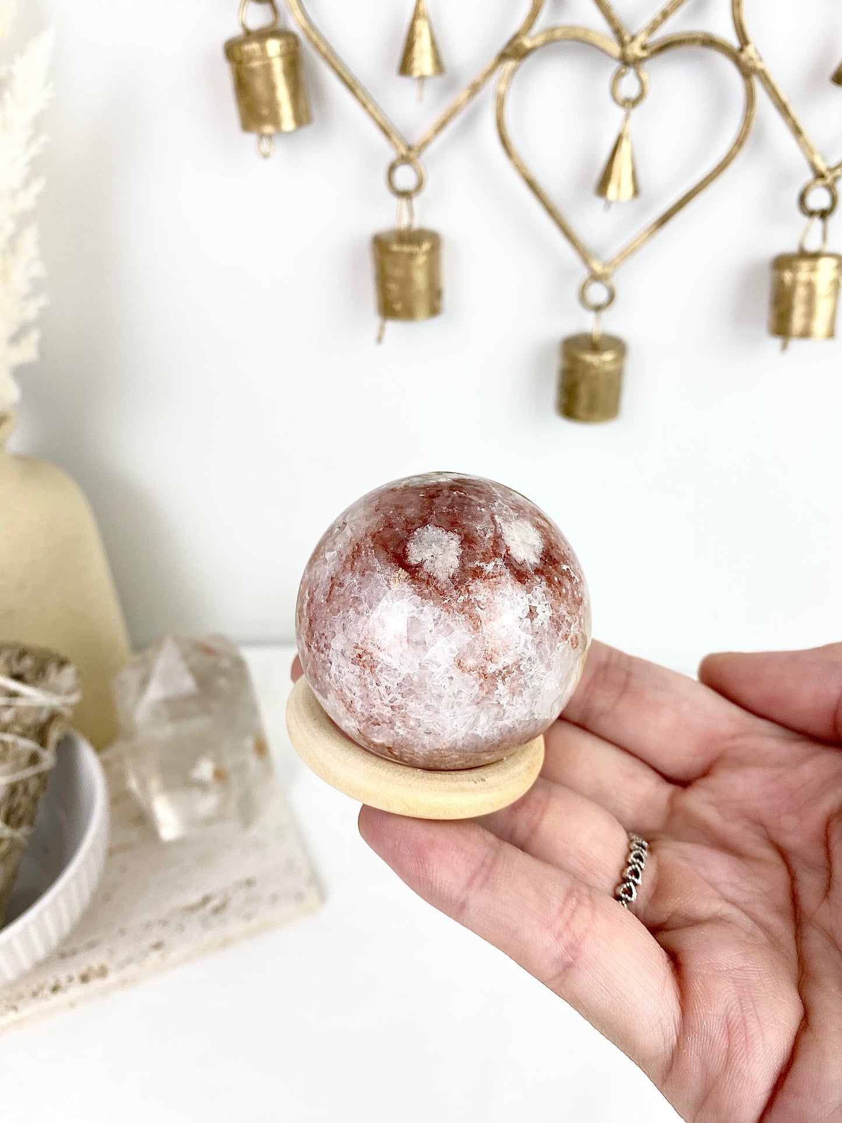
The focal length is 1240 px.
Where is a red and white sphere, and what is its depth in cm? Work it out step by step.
Position in the image: (443, 620)
Opposite edges: (433, 768), (451, 474)
Size in pixels = √((451 - 433)² + (768 - 474)²) = 295 px
Actual size ≈ 6.0 cm
Depth = focal length · actual size / size in pixels = 1240 · 6.0 / 295 = 25.2 cm
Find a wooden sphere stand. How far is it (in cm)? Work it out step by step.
Position in the image: (405, 778)
Opposite edges: (291, 740), (524, 794)
Size in pixels = √((524 - 291)² + (794 - 740)²) = 239 px
Actual size ≈ 5.1 cm
Depth = focal length · actual size / size in pixels = 1240 · 5.1 / 239 = 26.5 cm
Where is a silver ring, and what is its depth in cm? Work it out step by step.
Position in the image: (632, 872)
Opposite edges: (623, 907), (639, 834)
Size in pixels = √((639 - 623)² + (907 - 834)²) = 75 px
Actual size ≈ 1.7 cm
Depth = focal length · actual size / size in pixels = 1240 · 1.7 / 75 = 28.1 cm
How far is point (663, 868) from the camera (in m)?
0.29
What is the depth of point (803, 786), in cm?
30.3
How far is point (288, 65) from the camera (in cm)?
30.1
